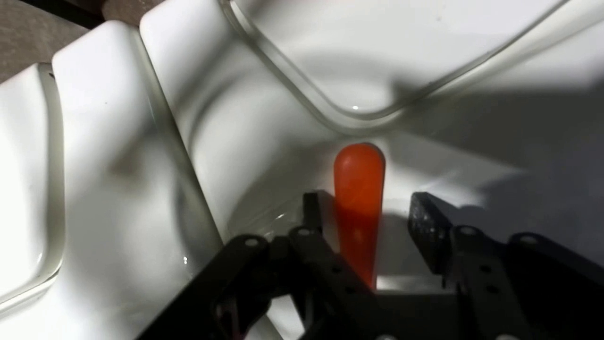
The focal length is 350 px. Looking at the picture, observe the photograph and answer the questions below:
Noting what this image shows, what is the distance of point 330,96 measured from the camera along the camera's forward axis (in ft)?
0.577

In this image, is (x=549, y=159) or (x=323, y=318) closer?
(x=323, y=318)

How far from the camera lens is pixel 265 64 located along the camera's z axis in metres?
0.186

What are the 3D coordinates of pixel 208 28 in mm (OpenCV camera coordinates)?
(-55, -82, 198)

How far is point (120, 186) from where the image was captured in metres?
0.189

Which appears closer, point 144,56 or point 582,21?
point 582,21

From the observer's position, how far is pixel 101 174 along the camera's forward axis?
192 mm

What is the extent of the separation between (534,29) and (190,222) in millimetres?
191

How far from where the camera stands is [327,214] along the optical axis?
172 mm

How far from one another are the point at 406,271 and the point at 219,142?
0.118 metres

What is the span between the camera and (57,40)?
961mm

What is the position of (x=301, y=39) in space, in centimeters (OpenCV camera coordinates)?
(-0.2, -7.1, 18.3)

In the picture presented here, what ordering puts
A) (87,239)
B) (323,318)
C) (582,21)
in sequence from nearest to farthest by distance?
(323,318), (582,21), (87,239)

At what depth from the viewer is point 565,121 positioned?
0.162 meters

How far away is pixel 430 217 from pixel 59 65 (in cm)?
22.9

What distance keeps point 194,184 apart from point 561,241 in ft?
0.625

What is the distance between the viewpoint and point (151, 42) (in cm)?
20.6

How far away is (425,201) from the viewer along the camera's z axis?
0.504 feet

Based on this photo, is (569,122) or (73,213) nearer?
(569,122)

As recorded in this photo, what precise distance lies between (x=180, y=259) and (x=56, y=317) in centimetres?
8.1

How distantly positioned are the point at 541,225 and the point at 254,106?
0.157 m

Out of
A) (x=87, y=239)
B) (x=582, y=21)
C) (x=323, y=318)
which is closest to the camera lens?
(x=323, y=318)

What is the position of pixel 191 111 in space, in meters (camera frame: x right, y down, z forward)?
(-0.062, -0.034, 0.191)
